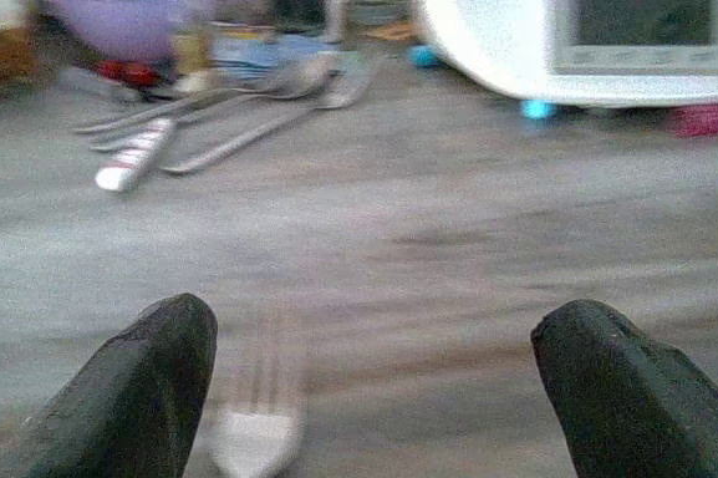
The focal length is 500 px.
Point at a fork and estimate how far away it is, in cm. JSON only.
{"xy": [255, 435], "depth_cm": 15.4}
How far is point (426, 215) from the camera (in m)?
0.24
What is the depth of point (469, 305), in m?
0.20
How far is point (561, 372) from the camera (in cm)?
9.3
